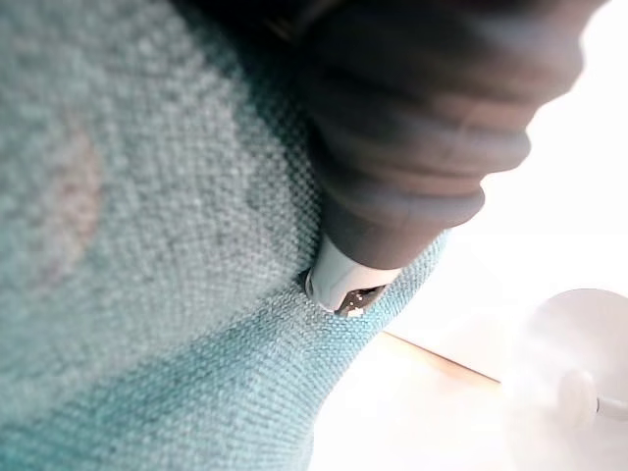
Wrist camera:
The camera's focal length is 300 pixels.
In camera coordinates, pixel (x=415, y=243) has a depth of 7cm.
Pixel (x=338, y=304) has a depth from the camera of 9cm.
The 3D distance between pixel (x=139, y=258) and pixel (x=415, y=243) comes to 6cm.
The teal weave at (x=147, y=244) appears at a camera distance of 6cm.
